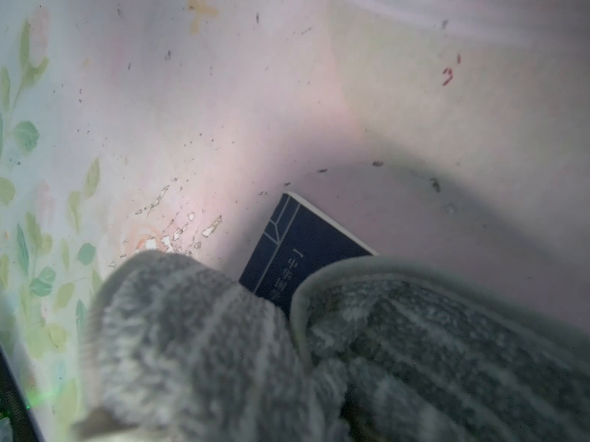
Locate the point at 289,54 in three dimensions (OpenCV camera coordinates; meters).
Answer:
(-0.002, -0.066, 0.106)

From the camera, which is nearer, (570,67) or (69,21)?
(570,67)

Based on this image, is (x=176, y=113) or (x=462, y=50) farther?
(x=176, y=113)

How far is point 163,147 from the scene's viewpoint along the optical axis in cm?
14.3

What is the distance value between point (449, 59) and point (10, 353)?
416mm

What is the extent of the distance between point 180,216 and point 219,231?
0.093 ft

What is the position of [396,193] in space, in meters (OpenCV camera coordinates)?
(0.037, -0.009, 0.089)

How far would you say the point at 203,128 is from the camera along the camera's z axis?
0.129 m

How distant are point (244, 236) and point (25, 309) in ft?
0.855

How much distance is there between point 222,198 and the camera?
0.410 ft

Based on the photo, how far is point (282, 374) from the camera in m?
0.062

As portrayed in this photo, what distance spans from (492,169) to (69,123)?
26.0 centimetres

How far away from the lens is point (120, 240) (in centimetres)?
16.4

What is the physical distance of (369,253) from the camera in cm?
9.3

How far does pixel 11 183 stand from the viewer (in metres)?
0.235

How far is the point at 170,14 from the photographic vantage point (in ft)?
0.450

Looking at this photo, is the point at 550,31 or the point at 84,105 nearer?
the point at 550,31

